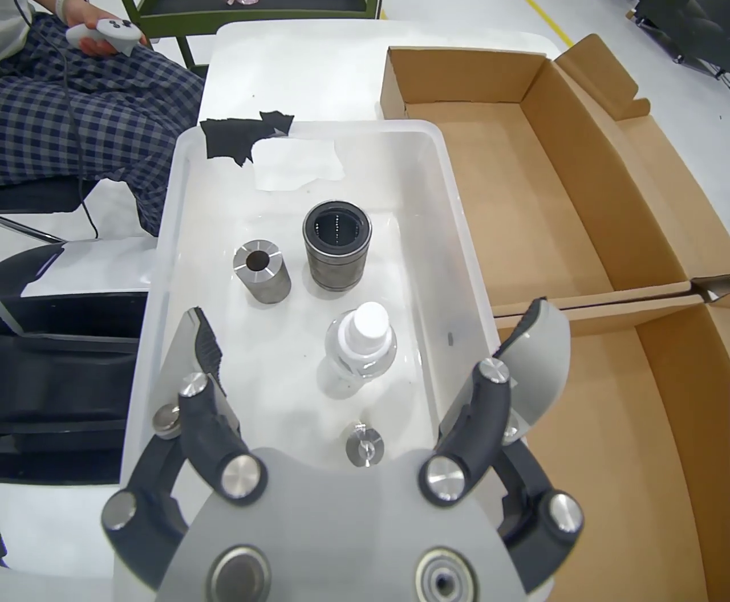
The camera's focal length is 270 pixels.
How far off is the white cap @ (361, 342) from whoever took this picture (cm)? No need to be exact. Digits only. 11
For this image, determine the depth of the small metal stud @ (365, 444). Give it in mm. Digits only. 172
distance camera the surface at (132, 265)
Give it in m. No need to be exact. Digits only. 0.50
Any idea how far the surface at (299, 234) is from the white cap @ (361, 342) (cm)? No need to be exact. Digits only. 19
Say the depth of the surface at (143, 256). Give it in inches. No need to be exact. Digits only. 20
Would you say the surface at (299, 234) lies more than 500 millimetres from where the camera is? No.
